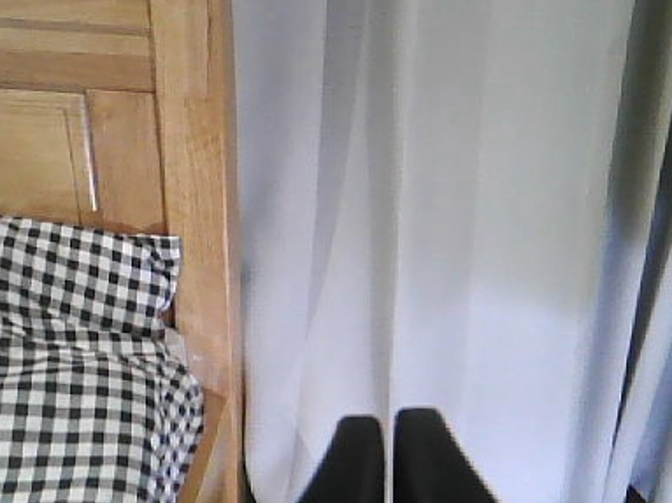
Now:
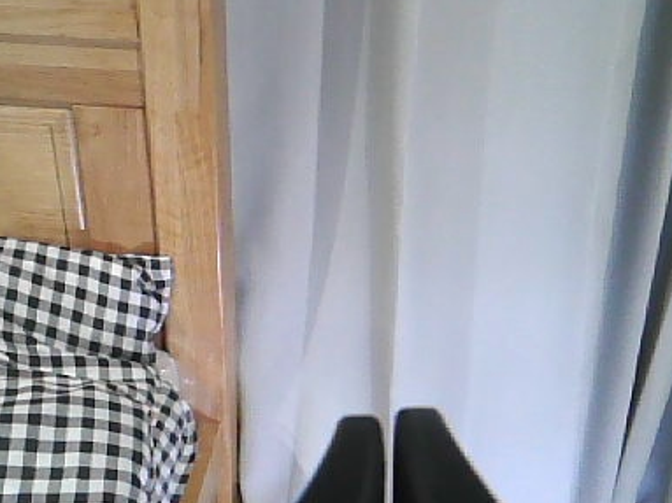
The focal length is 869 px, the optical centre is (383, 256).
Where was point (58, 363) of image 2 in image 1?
[72, 337]
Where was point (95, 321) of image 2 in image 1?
[107, 298]
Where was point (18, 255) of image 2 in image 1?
[33, 233]
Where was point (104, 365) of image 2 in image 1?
[116, 339]
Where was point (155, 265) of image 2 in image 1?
[164, 244]
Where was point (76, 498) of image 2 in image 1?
[91, 461]
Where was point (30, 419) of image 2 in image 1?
[47, 387]
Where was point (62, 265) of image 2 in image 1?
[75, 244]
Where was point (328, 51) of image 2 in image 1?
[331, 41]
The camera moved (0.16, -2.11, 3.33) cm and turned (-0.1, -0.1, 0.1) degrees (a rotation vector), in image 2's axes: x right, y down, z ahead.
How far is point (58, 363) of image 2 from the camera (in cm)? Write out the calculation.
In image 1: (72, 337)
Lens distortion: small
With the camera's turn undone = (72, 337) rotated by (0.1, 0.1, -0.1) degrees = (74, 336)
Disparity in y = 336 − 363 = -27 px
Pixels from centre = 336 − 256 = 80 px
Depth = (focal length × move down − pixels from centre × move ahead) ÷ disparity = (869 × (-2.11) − 80 × 3.33) ÷ (-27) = (-1833.59 − 266.4) ÷ (-27) = -2099.99 ÷ (-27) = 77.8 cm
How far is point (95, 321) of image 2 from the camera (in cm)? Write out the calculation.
In image 1: (107, 298)
Lens distortion: small
With the camera's turn undone = (107, 298) rotated by (0.1, 0.1, -0.1) degrees = (109, 297)
Disparity in y = 297 − 321 = -24 px
Pixels from centre = 297 − 256 = 41 px
Depth = (focal length × move down − pixels from centre × move ahead) ÷ disparity = (869 × (-2.11) − 41 × 3.33) ÷ (-24) = (-1833.59 − 136.53) ÷ (-24) = -1970.12 ÷ (-24) = 82.1 cm
